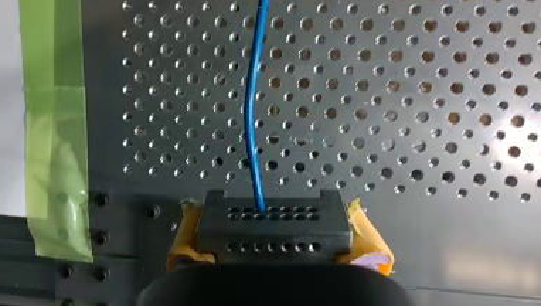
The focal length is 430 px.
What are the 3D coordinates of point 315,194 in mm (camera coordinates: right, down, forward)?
(32, 30, 303)

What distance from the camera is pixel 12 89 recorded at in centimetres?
32.7

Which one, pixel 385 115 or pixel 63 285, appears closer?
pixel 385 115

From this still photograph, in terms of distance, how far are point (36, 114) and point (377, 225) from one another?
0.268 meters

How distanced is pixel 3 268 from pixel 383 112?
0.334 m

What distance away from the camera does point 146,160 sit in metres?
0.318

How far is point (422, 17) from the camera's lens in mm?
282

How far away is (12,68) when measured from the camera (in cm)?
32.5

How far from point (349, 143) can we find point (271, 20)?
0.330ft

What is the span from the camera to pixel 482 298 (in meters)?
0.295

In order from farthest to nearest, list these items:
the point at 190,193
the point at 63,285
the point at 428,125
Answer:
1. the point at 63,285
2. the point at 190,193
3. the point at 428,125

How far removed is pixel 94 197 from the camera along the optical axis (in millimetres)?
327

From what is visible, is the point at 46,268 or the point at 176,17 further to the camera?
the point at 46,268

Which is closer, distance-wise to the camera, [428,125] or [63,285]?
[428,125]

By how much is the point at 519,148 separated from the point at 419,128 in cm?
6.4

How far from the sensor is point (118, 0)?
309 mm

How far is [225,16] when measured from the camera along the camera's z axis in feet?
0.981

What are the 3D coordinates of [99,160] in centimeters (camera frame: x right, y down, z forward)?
(-13.0, 0.6, 32.4)

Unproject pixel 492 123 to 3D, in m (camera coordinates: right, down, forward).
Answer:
(0.145, -0.019, 0.283)

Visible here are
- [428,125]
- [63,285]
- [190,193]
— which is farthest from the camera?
[63,285]

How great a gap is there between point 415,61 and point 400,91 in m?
0.021

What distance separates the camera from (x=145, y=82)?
31.2cm

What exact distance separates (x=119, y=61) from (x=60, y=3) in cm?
6.1
